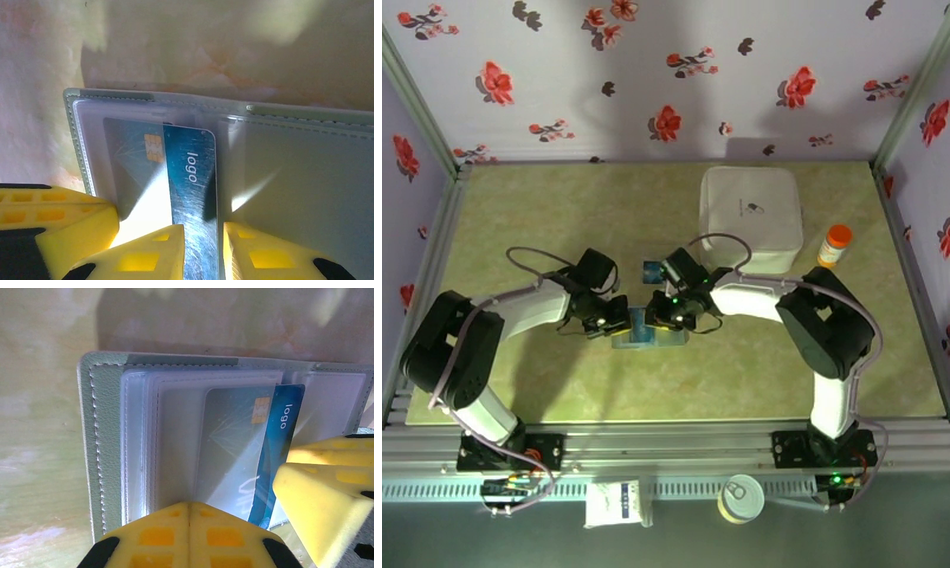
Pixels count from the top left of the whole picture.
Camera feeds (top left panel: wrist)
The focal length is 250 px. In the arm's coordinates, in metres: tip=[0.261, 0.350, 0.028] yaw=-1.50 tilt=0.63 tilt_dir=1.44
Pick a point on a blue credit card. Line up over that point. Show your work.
Blue credit card: at (187, 170)
Spot straight below the gripper: (206, 233)
Error right in the image ≈ -0.006 m
Error up in the image ≈ 0.026 m
Image right, in the arm's axes = (cos(yaw), sin(yaw)) = (cos(-1.50), sin(-1.50)) = (0.071, -0.997)
Image up, in the arm's axes = (-sin(yaw), cos(yaw)) = (0.997, 0.071)
Move = error right × image right + error up × image up = -0.006 × (0.071, -0.997) + 0.026 × (0.997, 0.071) = (0.025, 0.008) m
New position = tip + move = (0.261, 0.350) + (0.025, 0.008) = (0.286, 0.358) m
Length of the move = √(0.025² + 0.008²) = 0.026 m
Lined up before moving (within 0.02 m)? 0.026 ≥ 0.02, so no
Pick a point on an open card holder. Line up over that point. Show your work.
Open card holder: at (311, 176)
Spot straight below the gripper: (206, 233)
Error right in the image ≈ 0.033 m
Error up in the image ≈ 0.031 m
Image right, in the arm's axes = (cos(yaw), sin(yaw)) = (cos(-1.50), sin(-1.50)) = (0.071, -0.997)
Image up, in the arm's axes = (-sin(yaw), cos(yaw)) = (0.997, 0.071)
Move = error right × image right + error up × image up = 0.033 × (0.071, -0.997) + 0.031 × (0.997, 0.071) = (0.033, -0.031) m
New position = tip + move = (0.261, 0.350) + (0.033, -0.031) = (0.294, 0.319) m
Length of the move = √(0.033² + (-0.031)²) = 0.045 m
Lined up before moving (within 0.02 m)? 0.045 ≥ 0.02, so no
